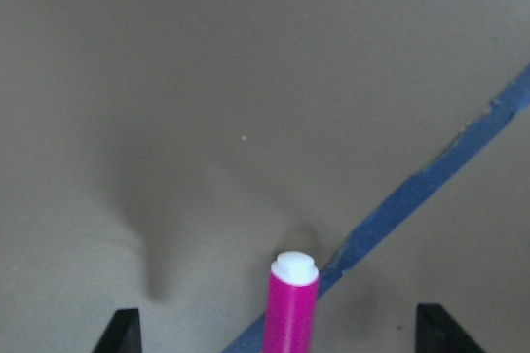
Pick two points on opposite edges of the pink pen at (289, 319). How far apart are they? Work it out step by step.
Physical size ≈ 1.6 cm
Edges: (265, 317), (313, 322)
Size in pixels = √((313 - 265)² + (322 - 317)²) = 48 px
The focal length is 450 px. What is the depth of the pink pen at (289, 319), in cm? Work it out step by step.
Depth = focal length · physical size / size in pixels = 450 · 1.6 / 48 = 15.0 cm
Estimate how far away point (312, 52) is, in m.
0.139
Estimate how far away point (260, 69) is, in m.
0.140
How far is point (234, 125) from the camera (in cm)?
14.4
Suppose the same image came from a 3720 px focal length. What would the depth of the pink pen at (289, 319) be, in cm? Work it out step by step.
Depth = focal length · physical size / size in pixels = 3720 · 1.6 / 48 = 124.0 cm
